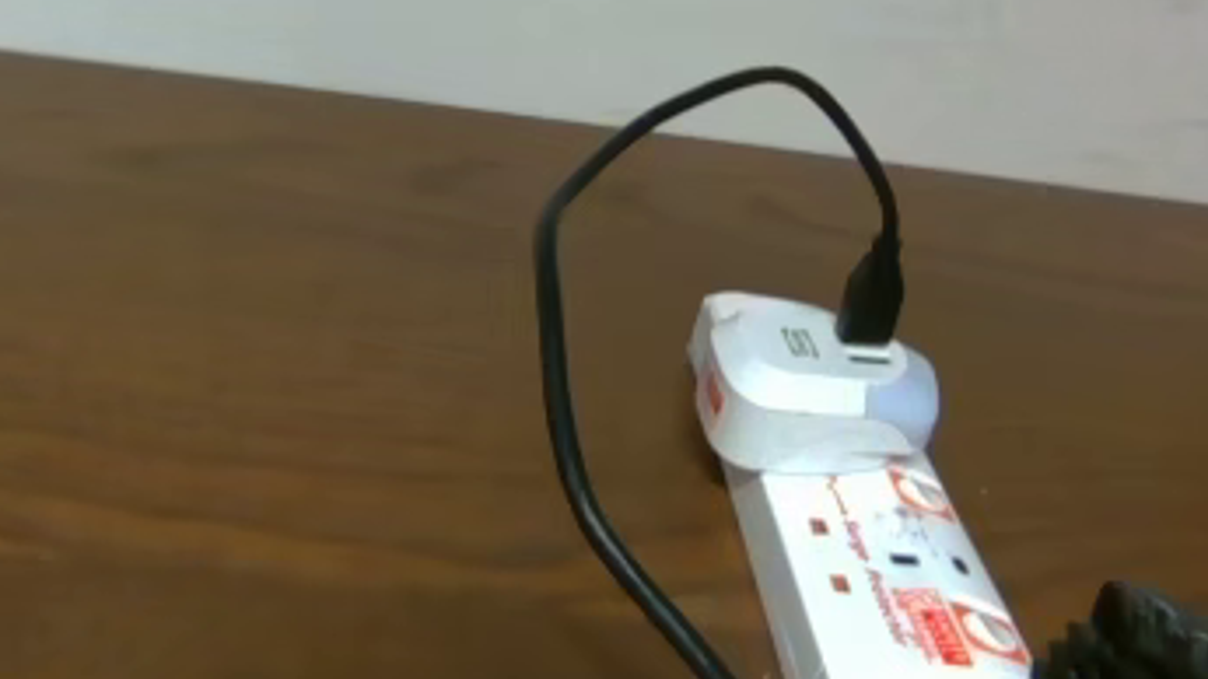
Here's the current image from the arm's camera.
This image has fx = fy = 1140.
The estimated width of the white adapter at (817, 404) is 5.0 centimeters.
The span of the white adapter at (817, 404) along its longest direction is 7.2 centimeters.
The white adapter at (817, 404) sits 33.6 centimeters from the camera.
